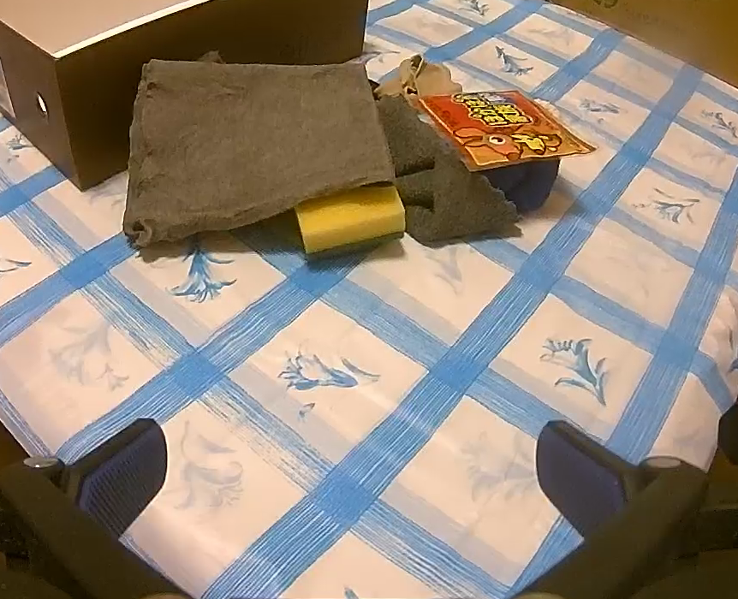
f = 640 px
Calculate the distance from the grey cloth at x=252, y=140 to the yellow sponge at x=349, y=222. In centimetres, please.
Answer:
9.8 cm
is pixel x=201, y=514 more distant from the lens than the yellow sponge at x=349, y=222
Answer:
No
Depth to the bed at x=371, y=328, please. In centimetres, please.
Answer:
40.9 cm
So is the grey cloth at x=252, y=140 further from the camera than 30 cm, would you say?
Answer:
Yes
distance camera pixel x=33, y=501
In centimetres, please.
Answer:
7.8 cm
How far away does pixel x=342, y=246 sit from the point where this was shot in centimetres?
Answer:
43.4 cm
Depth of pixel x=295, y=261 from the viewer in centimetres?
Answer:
44.2 cm
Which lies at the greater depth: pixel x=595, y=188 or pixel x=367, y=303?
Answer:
Pixel x=595, y=188
